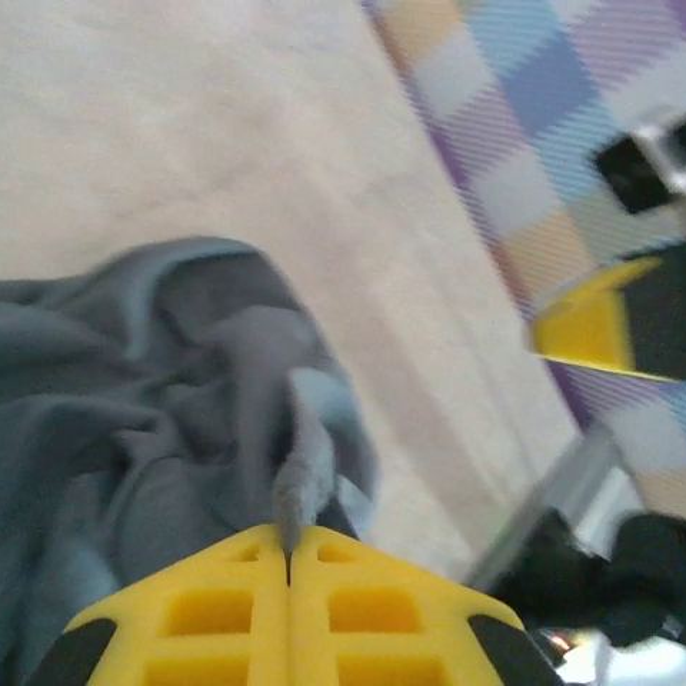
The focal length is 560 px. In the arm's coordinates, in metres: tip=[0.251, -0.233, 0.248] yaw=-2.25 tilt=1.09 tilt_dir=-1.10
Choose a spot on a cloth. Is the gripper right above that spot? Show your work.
Cloth: pixel (50, 439)
Spot straight below the gripper: (7, 606)
Error right in the image ~ 0.003 m
Error up in the image ~ 0.068 m
Image right, in the arm's axes = (cos(yaw), sin(yaw)) = (cos(-2.25), sin(-2.25)) = (-0.628, -0.778)
Image up, in the arm's axes = (-sin(yaw), cos(yaw)) = (0.778, -0.628)
Move = error right * image right + error up * image up = 0.003 * (-0.628, -0.778) + 0.068 * (0.778, -0.628) = (0.051, -0.045) m
Goal = tip + move = (0.251, -0.233) + (0.051, -0.045) = (0.302, -0.278) m
Distance to move = sqrt(0.051**2 + (-0.045)**2) = 0.068 m
Lined up (within 0.02 m)? 0.068 >= 0.02, so no
